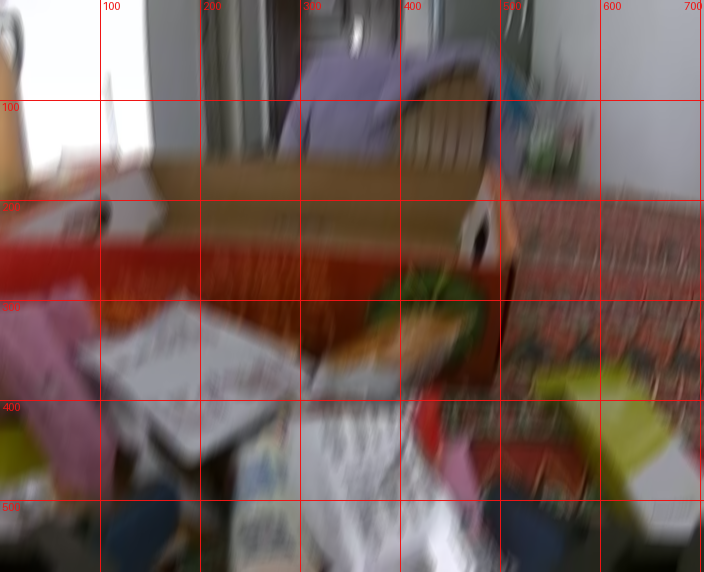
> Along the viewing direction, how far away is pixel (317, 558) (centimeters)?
12.3 cm.
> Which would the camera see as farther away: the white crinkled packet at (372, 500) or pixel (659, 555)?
The white crinkled packet at (372, 500).
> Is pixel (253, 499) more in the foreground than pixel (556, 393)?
Yes.
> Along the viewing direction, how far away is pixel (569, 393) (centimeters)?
24.0 cm.
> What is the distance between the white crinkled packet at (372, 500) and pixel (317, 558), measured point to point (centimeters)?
2.6 cm.
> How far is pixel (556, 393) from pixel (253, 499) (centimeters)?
16.4 cm.
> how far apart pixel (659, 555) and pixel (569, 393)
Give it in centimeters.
17.7 cm.
